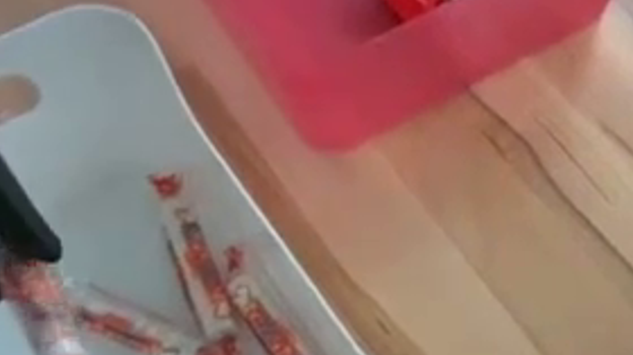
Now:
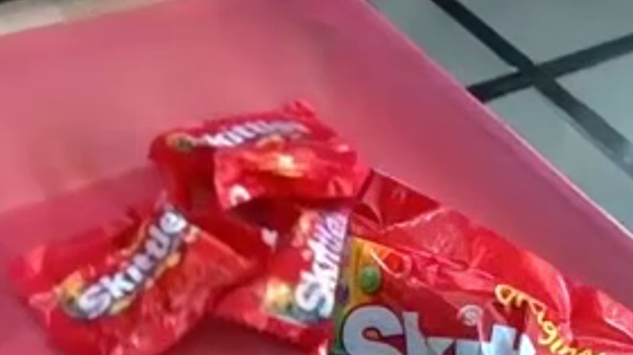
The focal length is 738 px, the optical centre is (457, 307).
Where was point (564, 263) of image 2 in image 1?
out of view
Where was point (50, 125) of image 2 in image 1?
out of view
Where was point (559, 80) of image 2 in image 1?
out of view
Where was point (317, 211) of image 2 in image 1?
out of view
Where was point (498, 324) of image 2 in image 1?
out of view
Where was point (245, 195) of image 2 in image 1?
out of view
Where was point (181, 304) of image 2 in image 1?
out of view
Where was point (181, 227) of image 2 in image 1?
out of view
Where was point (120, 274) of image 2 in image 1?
out of view
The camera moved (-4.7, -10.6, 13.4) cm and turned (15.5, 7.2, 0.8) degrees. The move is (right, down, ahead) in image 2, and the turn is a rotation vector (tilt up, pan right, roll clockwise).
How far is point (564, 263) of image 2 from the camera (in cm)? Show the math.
In image 1: out of view, so can't triangulate
Estimated depth ≈ 26.7 cm
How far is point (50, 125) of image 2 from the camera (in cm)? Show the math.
In image 1: out of view, so can't triangulate
Estimated depth ≈ 28.4 cm
